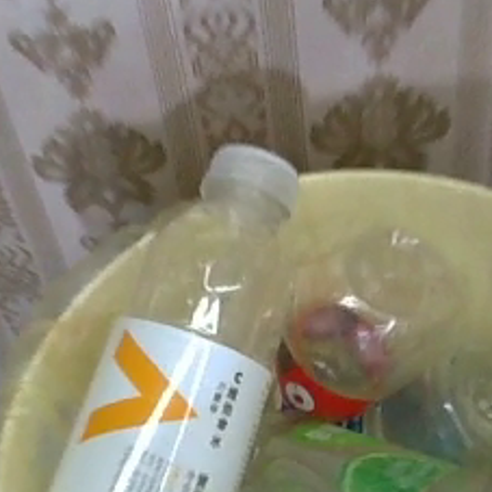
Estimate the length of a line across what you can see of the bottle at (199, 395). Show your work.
Actual span ~ 6.2 cm
Opposite edges: (99, 363), (258, 415)
Span in pixels = sqrt((258 - 99)**2 + (415 - 363)**2) = 167 px
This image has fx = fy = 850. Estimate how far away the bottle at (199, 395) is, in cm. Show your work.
Depth = focal length * actual span / span in pixels = 850 * 6.2 / 167 = 31.6 cm
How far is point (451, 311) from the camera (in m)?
0.404
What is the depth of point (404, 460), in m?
0.372
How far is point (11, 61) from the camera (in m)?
0.392
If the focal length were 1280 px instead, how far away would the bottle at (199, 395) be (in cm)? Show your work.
Depth = focal length * actual span / span in pixels = 1280 * 6.2 / 167 = 47.5 cm
